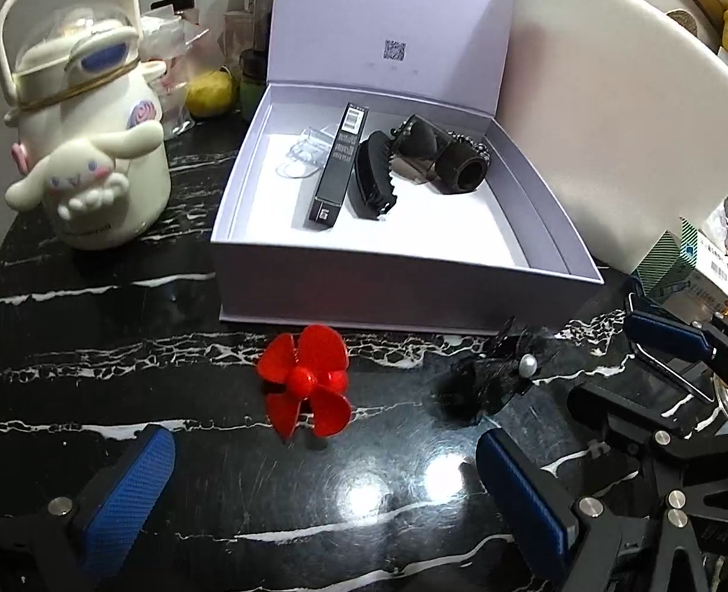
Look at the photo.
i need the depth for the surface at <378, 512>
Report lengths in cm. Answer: Approx. 14.6 centimetres
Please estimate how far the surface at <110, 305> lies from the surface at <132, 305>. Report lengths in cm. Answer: Approx. 1.6 centimetres
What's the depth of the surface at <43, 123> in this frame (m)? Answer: Approx. 0.120 metres
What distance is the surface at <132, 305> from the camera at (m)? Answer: Approx. 0.187 metres
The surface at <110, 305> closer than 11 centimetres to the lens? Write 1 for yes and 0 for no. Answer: 0
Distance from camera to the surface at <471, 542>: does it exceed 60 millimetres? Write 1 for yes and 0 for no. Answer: 1
